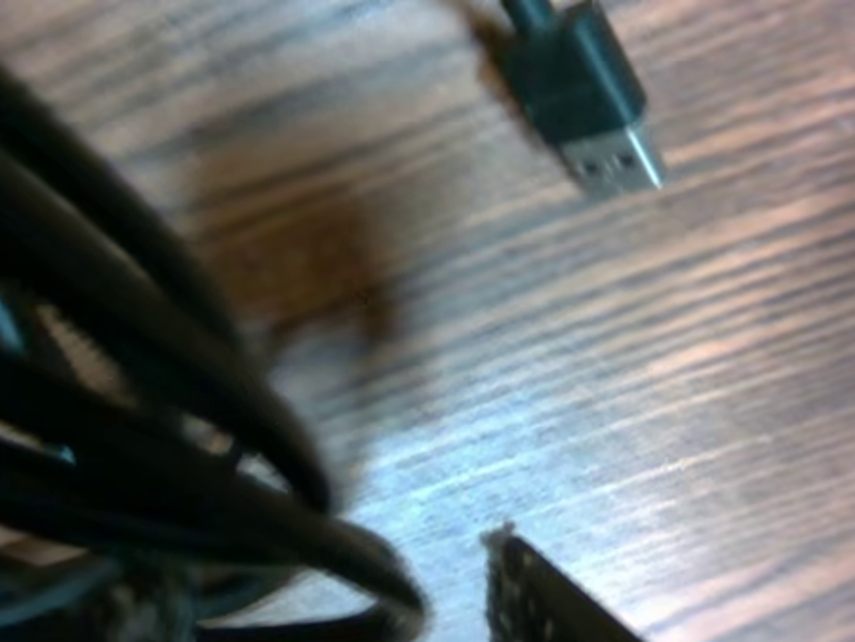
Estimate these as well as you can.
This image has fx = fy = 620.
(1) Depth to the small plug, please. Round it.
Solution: 8 cm.
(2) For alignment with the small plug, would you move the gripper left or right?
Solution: Right.
